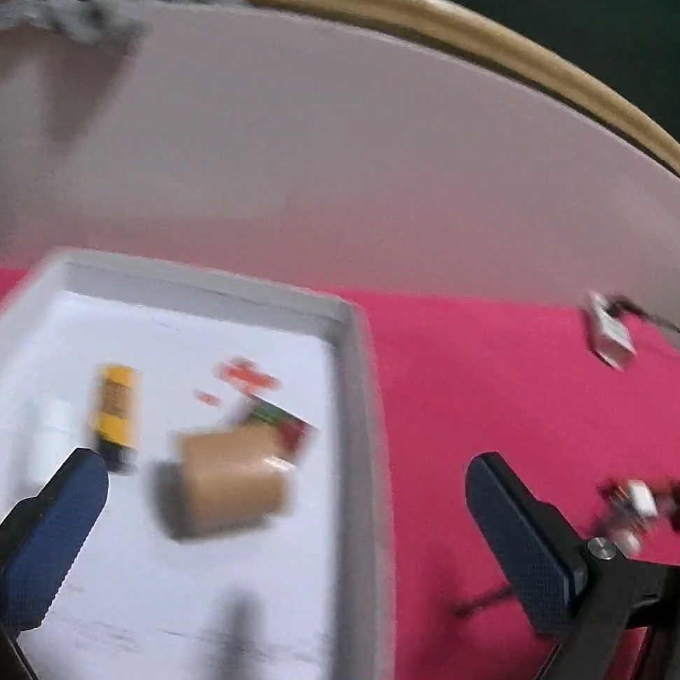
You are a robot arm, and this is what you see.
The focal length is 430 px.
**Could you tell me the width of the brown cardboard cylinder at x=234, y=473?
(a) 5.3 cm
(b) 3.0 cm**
a

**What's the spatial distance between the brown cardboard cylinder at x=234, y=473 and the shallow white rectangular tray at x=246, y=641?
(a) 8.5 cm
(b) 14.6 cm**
a

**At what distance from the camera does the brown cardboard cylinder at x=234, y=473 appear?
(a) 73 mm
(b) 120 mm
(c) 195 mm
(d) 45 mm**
c

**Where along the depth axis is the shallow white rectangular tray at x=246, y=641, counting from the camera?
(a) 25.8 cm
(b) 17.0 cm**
b

